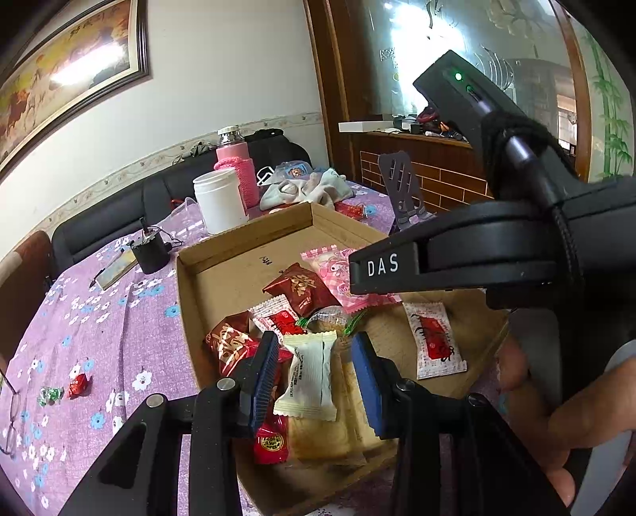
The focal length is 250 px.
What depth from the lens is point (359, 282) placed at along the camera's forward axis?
0.325 feet

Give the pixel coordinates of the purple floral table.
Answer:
[99, 310]

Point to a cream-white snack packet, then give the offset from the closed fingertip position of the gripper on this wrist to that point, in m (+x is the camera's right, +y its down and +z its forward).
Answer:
[309, 377], offset (-0.003, 0.027, 0.006)

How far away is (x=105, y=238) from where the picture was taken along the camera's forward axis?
105.7cm

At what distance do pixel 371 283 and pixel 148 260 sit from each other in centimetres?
38.4

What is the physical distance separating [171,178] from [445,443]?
156.6 centimetres

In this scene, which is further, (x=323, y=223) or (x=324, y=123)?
(x=324, y=123)

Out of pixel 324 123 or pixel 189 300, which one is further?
pixel 324 123

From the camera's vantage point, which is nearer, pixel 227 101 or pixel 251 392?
pixel 251 392

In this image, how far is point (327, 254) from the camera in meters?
0.252

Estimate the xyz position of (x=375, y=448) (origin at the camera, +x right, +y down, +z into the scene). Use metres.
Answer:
(0.035, 0.102, 0.113)

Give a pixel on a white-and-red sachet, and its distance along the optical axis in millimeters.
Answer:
(435, 340), 164 millimeters

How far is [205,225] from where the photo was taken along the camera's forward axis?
16.54 inches

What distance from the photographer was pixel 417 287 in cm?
6.7

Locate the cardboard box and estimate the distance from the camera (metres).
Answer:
(246, 237), 0.321 metres

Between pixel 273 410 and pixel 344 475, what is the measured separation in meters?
0.061

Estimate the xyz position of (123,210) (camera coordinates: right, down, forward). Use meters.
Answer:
(-1.127, -0.371, 1.078)

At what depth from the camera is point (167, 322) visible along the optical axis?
0.777ft

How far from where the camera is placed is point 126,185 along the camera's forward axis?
1194mm

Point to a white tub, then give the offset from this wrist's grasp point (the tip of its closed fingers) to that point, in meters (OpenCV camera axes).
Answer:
(220, 201), offset (-0.160, -0.159, 0.254)

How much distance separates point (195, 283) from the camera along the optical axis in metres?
0.286

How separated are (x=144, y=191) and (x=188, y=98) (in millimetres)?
688
